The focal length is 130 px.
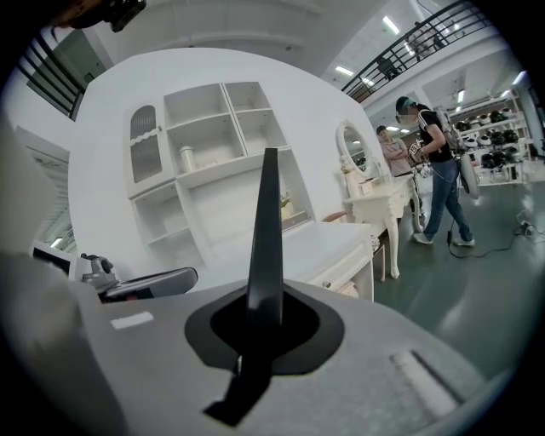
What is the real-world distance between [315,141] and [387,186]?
0.881 m

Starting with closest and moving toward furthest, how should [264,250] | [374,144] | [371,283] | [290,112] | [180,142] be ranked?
[264,250] → [371,283] → [180,142] → [290,112] → [374,144]

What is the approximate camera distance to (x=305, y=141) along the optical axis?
1092 millimetres

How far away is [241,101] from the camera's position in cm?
86.4

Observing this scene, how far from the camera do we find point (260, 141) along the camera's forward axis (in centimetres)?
95.1

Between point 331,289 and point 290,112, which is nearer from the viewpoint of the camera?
point 331,289

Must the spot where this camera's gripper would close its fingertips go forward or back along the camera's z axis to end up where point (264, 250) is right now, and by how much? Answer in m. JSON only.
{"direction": "back", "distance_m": 0.033}

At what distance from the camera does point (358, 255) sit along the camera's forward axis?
17.74 inches

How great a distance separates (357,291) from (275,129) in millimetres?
1168

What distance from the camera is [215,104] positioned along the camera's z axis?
78.9 centimetres

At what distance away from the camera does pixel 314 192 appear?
1104 millimetres

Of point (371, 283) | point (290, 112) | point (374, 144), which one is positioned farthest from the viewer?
point (374, 144)

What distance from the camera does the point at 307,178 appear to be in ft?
3.565

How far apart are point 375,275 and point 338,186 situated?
96.5 centimetres

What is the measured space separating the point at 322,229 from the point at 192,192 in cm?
86.2

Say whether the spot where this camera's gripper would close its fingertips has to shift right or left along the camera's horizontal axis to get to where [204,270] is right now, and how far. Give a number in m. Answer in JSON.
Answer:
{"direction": "left", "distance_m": 0.358}

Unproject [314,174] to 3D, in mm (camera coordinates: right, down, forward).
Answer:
(399, -373, 1110)

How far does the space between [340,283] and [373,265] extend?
44.69 inches

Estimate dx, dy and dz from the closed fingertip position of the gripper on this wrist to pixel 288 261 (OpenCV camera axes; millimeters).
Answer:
(72, 119, 357)

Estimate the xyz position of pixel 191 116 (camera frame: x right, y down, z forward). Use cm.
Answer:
(-63.0, -78.3, 77.3)

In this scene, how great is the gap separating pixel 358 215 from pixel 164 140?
1.576 metres

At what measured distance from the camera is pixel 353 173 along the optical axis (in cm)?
108.8

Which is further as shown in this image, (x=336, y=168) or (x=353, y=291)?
(x=336, y=168)

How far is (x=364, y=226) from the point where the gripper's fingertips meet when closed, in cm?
54.6

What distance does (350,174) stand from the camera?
42.39 inches

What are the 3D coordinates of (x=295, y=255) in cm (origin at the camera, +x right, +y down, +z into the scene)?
(9.7, 15.9, 48.2)

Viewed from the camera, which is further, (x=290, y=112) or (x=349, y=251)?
(x=290, y=112)
